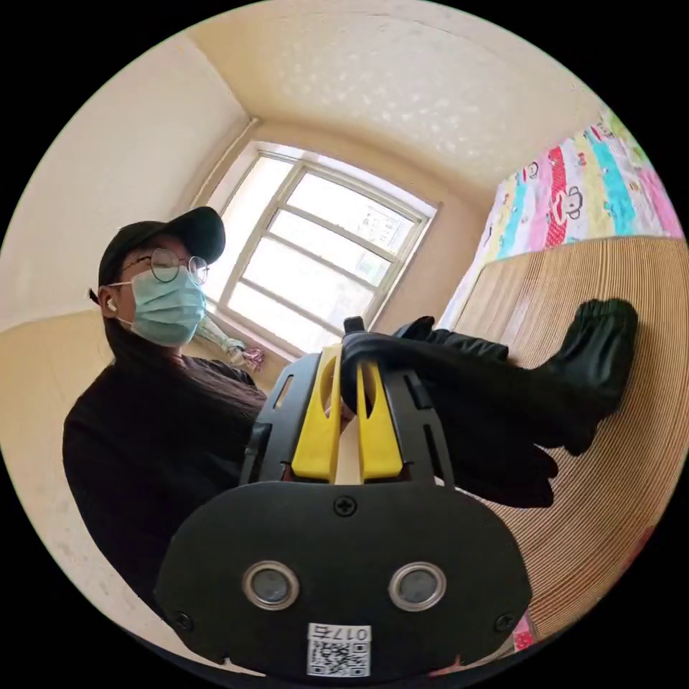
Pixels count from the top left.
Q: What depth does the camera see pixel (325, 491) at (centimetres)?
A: Roughly 4.8 cm
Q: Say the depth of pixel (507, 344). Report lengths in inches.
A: Roughly 21.7 in
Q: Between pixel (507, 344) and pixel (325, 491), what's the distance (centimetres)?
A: Roughly 74.7 cm
